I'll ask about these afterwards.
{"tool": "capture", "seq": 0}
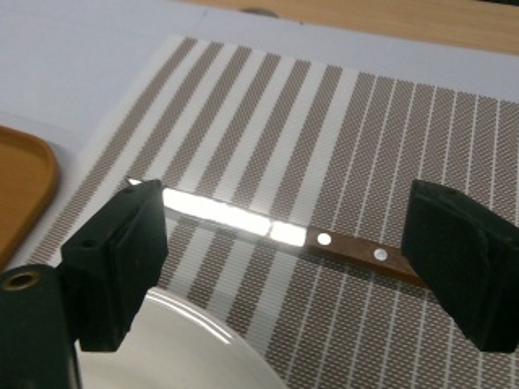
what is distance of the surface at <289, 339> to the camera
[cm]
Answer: 16.1
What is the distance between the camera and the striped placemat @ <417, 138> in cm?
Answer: 21.2
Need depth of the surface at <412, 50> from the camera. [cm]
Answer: 25.0
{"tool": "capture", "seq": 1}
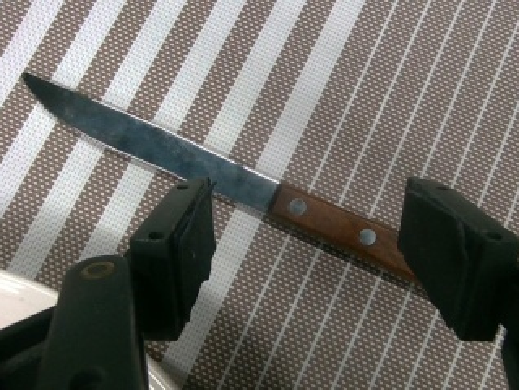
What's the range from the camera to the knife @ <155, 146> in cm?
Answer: 13.8
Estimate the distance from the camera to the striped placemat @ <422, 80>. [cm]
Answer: 14.2
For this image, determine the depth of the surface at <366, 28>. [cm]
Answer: 14.5
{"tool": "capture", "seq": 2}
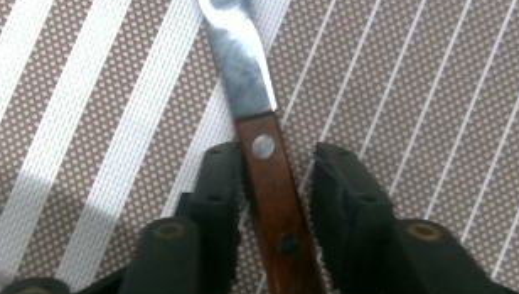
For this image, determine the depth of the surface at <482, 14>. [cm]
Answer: 11.6
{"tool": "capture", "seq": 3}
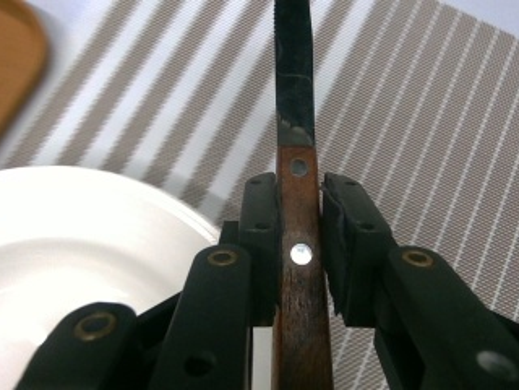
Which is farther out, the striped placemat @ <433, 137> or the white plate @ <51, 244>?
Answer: striped placemat
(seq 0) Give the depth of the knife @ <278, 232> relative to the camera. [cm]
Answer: 18.6
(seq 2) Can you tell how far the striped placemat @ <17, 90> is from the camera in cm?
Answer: 11.0
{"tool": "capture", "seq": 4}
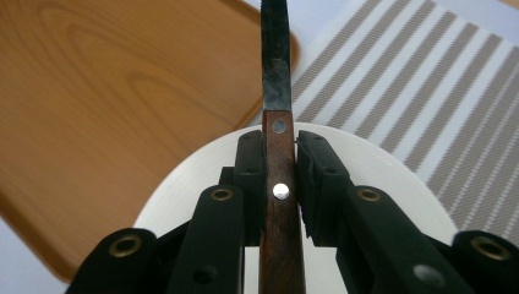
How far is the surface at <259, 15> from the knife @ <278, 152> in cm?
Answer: 20.0
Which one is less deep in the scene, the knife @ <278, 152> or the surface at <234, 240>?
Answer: surface at <234, 240>
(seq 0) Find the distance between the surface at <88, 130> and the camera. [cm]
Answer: 23.0
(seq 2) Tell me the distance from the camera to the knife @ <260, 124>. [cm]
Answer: 9.2
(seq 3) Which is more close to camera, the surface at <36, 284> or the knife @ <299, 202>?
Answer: knife @ <299, 202>
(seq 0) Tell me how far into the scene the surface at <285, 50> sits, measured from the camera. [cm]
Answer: 25.7
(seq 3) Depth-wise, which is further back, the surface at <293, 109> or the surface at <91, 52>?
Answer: surface at <91, 52>
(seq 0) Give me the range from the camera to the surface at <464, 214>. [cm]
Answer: 7.8
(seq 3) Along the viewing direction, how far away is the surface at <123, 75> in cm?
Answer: 20.0
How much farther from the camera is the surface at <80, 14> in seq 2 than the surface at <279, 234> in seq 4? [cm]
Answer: 2.9
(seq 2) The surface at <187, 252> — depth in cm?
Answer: 6.3
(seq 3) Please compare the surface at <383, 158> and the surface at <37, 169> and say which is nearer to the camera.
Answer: surface at <37, 169>
